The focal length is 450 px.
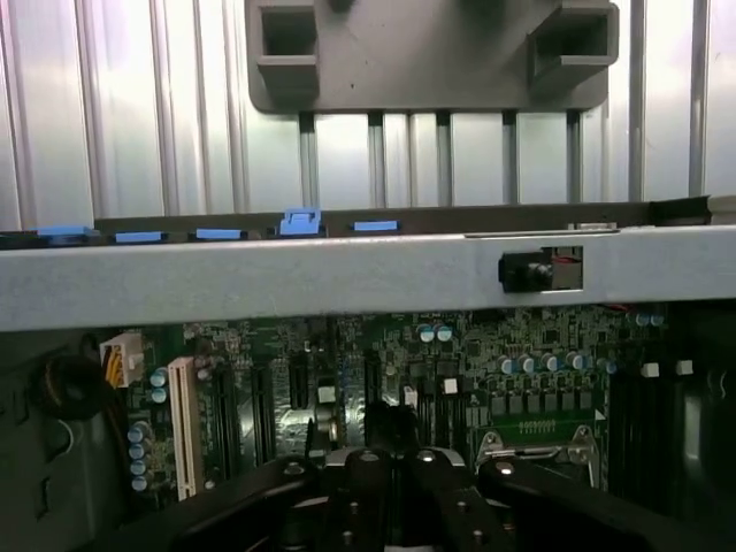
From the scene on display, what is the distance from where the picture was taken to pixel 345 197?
261 mm

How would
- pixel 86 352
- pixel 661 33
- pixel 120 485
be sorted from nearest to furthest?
pixel 86 352, pixel 120 485, pixel 661 33

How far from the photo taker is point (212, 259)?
0.312ft

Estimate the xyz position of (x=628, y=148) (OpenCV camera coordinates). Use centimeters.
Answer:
(15.9, -8.1, 27.3)

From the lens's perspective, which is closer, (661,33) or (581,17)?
(581,17)

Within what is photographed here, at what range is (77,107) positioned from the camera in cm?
24.6

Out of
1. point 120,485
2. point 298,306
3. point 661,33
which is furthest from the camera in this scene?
point 661,33

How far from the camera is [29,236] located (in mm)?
114

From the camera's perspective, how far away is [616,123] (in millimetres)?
271

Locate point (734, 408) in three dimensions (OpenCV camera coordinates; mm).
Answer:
(194, 67, 236)

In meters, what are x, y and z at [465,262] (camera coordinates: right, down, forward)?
(0.021, -0.004, 0.099)

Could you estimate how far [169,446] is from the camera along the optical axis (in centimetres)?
24.6

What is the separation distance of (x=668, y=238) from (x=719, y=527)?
241 millimetres

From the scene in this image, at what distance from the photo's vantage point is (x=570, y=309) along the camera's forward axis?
0.843 feet

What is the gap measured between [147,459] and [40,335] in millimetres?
94

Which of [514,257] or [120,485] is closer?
[514,257]

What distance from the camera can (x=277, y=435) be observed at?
250 millimetres

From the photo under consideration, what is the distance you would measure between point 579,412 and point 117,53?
32.8 centimetres

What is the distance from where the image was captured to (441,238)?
98 mm

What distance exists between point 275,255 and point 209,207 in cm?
17.8

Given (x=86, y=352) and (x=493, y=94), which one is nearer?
(x=86, y=352)

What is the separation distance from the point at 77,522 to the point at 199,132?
0.205 metres

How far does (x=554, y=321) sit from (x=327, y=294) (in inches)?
7.80
